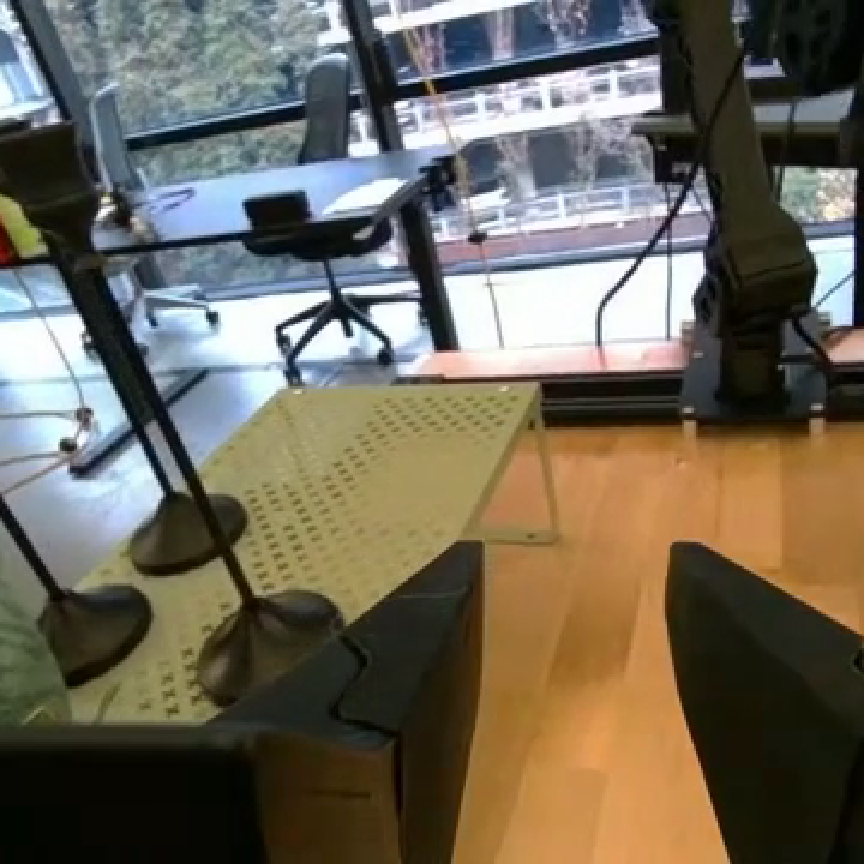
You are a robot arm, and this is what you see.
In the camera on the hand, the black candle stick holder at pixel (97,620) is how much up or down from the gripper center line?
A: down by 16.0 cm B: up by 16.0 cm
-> A
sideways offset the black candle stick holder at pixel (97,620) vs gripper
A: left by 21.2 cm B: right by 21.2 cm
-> A
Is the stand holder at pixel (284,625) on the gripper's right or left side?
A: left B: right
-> A
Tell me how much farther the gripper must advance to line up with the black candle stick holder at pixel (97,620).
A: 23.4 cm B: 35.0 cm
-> A
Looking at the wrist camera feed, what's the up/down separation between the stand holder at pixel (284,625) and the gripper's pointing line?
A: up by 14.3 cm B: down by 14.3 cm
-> B
